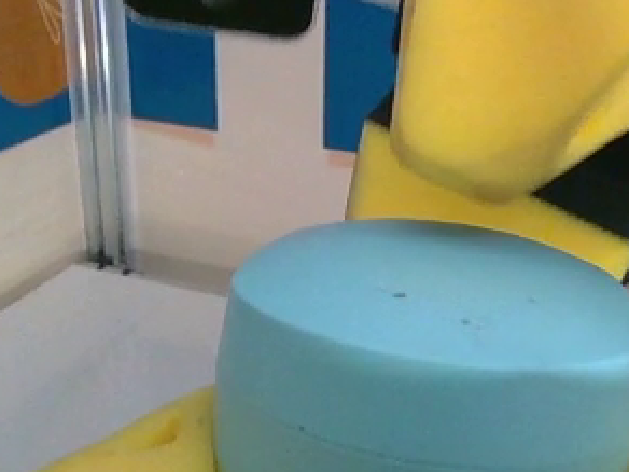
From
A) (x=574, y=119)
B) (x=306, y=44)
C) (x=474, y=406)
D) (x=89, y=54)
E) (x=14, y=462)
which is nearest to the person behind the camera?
(x=474, y=406)

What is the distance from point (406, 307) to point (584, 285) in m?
0.02

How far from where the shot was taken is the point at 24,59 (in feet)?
2.54

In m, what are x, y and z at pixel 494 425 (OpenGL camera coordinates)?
(0.013, -0.014, -0.064)

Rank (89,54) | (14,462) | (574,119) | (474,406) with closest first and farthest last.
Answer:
1. (474,406)
2. (574,119)
3. (14,462)
4. (89,54)

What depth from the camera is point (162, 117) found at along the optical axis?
845mm

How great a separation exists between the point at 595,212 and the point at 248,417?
0.343ft

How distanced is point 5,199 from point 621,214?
0.72 meters

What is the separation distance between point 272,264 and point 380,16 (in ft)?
2.16

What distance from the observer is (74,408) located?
0.65m

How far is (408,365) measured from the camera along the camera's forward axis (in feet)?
0.21

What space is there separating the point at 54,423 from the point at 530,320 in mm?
610

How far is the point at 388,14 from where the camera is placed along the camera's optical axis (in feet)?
2.30

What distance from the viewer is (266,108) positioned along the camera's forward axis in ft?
2.59

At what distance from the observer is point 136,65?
2.740ft

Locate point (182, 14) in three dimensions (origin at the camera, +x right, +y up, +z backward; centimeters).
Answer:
(-2.8, 4.7, -17.8)

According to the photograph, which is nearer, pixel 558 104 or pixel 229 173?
pixel 558 104

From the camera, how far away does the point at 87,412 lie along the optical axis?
0.65 m

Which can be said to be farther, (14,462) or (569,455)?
(14,462)

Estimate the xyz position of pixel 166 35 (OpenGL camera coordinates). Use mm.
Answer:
(-139, 190, -807)

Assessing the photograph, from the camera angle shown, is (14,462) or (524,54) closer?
(524,54)

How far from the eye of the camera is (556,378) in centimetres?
6.5
